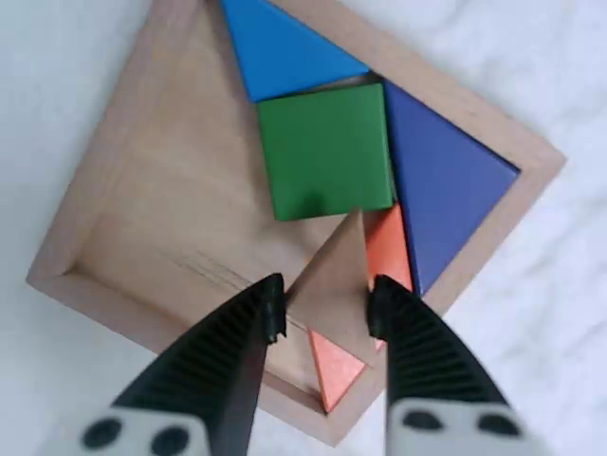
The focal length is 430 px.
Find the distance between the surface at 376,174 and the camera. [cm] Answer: 11.8
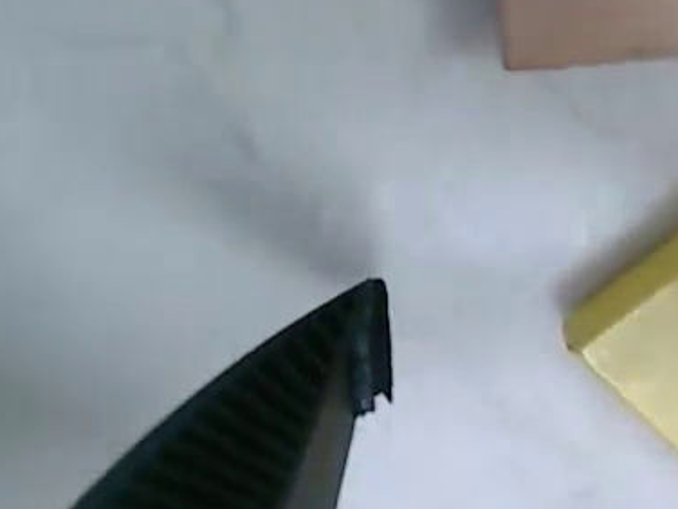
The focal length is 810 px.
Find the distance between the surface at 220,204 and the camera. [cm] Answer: 11.8
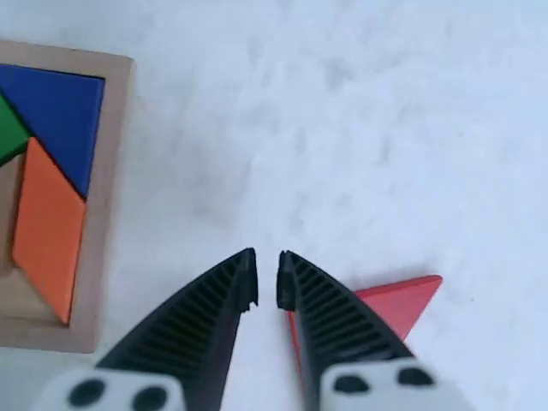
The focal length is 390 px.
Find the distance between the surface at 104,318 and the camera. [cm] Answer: 15.9
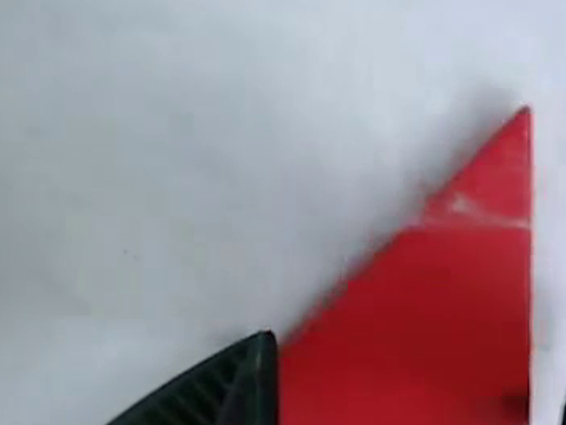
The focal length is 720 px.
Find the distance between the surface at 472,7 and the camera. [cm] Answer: 10.4
